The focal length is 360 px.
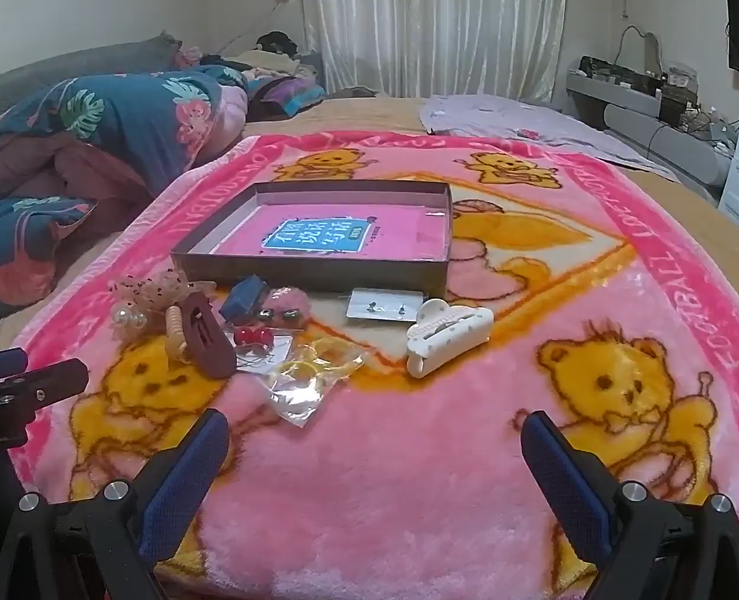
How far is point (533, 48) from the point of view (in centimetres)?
211.6

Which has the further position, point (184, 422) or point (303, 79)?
point (303, 79)

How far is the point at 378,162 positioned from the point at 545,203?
334 millimetres

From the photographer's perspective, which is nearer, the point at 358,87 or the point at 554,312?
the point at 554,312

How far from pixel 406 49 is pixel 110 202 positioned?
2524 millimetres

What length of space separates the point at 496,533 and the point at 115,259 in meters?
0.588

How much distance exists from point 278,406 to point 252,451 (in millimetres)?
35

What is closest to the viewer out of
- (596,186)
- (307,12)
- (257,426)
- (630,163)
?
(257,426)

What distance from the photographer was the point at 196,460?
0.085 m

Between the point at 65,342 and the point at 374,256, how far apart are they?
1.244 feet

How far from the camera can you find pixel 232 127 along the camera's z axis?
0.906 meters

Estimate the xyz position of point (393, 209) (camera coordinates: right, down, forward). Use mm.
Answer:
(33, -128, 498)

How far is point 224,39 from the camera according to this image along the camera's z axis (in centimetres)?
215.1

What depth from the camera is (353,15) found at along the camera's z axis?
6.943 ft

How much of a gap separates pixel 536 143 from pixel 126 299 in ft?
3.157

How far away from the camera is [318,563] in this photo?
163 millimetres

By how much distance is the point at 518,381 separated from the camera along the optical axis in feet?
0.804

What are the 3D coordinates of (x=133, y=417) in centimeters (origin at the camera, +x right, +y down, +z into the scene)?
(-18.6, 9.0, 22.8)

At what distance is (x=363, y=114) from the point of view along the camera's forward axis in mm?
1213

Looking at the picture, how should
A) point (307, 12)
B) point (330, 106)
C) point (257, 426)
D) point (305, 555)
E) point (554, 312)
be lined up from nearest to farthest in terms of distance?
point (305, 555)
point (257, 426)
point (554, 312)
point (330, 106)
point (307, 12)

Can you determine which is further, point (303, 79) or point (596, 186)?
point (303, 79)

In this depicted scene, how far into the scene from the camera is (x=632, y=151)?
35.07 inches

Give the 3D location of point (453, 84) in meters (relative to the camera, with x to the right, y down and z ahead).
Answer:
(0.647, -1.691, 2.406)
